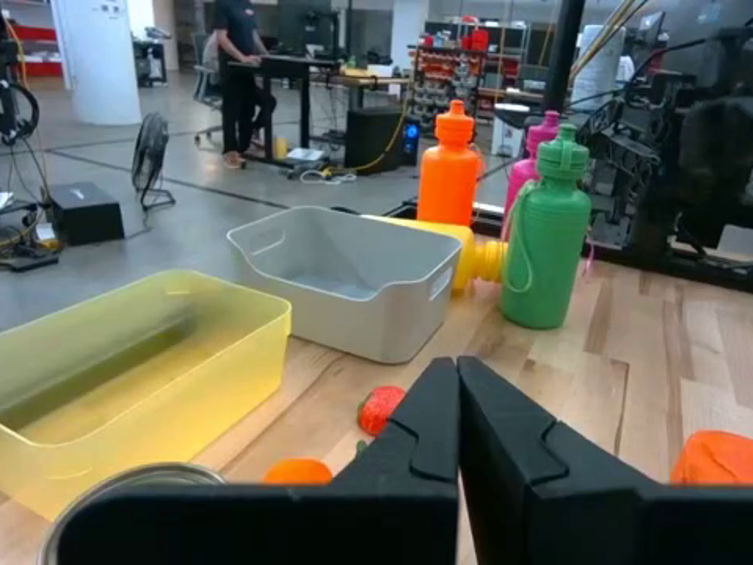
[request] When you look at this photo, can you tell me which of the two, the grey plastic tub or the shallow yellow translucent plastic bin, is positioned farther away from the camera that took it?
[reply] the grey plastic tub
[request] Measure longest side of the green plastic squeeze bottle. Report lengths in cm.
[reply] 19.4 centimetres
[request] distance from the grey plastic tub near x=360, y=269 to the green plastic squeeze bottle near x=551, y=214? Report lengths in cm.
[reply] 21.1 centimetres
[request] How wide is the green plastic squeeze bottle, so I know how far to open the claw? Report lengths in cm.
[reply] 7.1 centimetres
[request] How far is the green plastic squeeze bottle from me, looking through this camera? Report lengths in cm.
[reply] 46.6 centimetres
